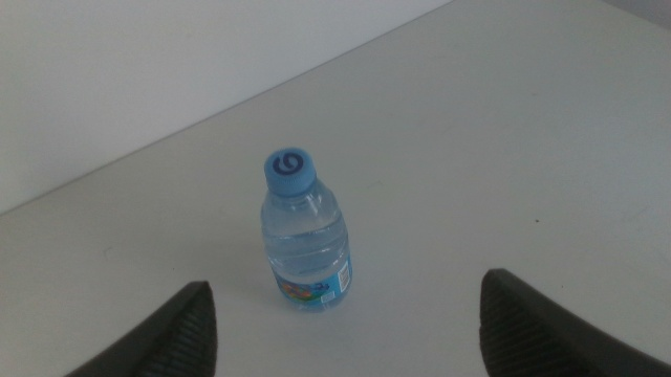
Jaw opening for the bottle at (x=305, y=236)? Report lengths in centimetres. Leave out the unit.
6.2
